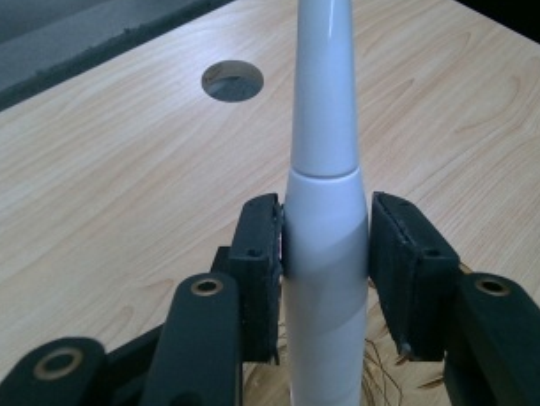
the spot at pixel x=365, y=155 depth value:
27.2 cm
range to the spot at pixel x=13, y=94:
110.9 cm
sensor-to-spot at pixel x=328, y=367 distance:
10.2 cm
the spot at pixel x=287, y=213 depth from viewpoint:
9.2 cm
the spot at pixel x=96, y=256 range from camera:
22.7 cm
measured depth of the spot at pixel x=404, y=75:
31.8 cm
